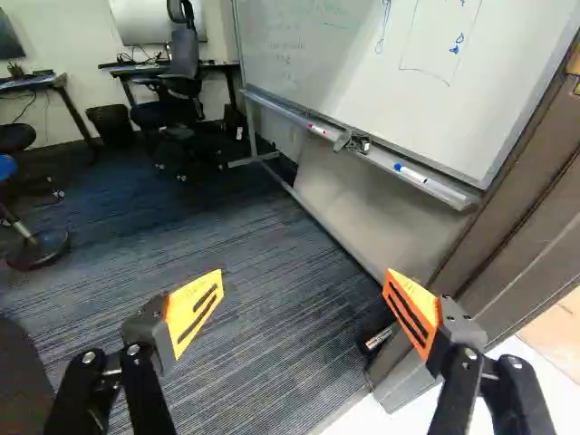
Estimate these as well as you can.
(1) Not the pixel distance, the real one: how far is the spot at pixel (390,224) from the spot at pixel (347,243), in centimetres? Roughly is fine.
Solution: 33 cm
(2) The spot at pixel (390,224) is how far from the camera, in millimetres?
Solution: Somewhere near 1081 mm.
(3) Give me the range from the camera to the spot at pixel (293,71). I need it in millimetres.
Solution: Roughly 1110 mm from the viewpoint.
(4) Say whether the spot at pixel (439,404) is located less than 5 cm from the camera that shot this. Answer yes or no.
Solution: No.
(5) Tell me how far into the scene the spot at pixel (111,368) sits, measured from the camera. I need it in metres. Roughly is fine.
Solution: About 0.10 m from the camera.
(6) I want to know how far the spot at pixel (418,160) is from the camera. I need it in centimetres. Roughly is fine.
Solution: About 68 cm.
